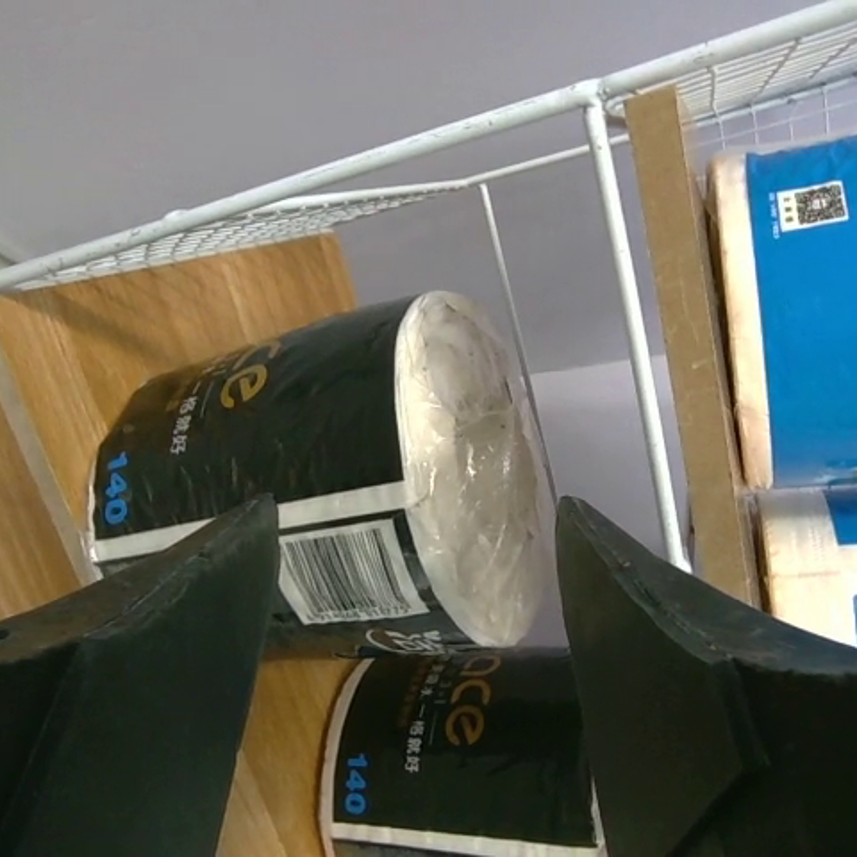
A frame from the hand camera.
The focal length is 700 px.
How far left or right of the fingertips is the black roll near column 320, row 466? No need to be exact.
2 cm to the left
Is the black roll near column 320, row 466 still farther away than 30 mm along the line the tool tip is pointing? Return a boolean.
false
